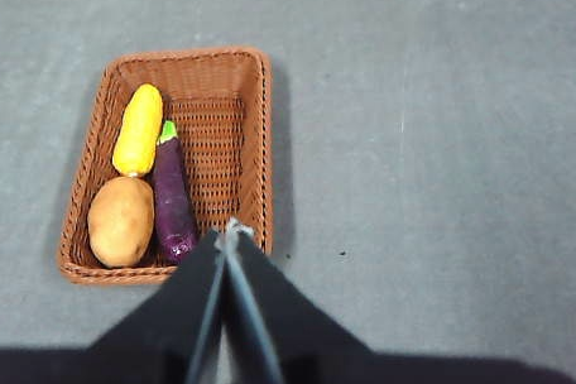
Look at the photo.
Between the basket and the dark purple eggplant, which is further from where the shot was taken? Answer: the basket
Find the depth of the yellow vegetable. Answer: approximately 23.8 inches
Depth reading at the tan-orange potato? Answer: approximately 19.9 inches
How broad is the tan-orange potato? Answer: approximately 2.3 inches
Okay, and how long is the tan-orange potato? Answer: approximately 3.3 inches
Work out how far the basket at (241, 101) is from the tan-orange potato at (121, 221). Answer: approximately 9.0 inches
